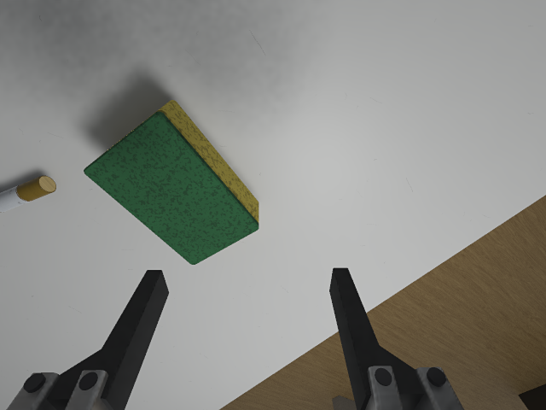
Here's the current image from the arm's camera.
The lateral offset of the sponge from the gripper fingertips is 53 mm to the left.
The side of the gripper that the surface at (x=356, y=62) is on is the right.
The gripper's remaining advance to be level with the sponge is 81 mm.
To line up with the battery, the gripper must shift left.
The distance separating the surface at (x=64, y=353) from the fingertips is 378 mm.
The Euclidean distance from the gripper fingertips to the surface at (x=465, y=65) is 203 mm.
